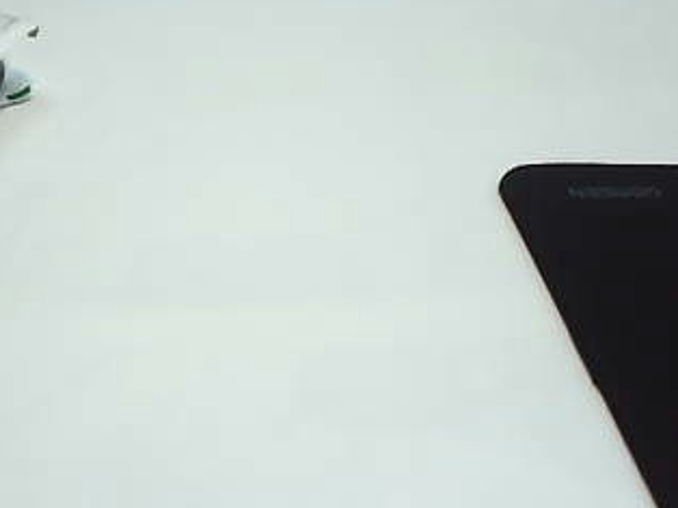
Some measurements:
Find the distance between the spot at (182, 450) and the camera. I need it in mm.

281mm

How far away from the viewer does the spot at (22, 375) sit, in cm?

29.9cm

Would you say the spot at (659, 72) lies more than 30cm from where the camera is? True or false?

true

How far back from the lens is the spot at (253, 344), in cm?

31.8cm

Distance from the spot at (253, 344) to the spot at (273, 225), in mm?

66mm

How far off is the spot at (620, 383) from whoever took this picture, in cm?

31.5cm

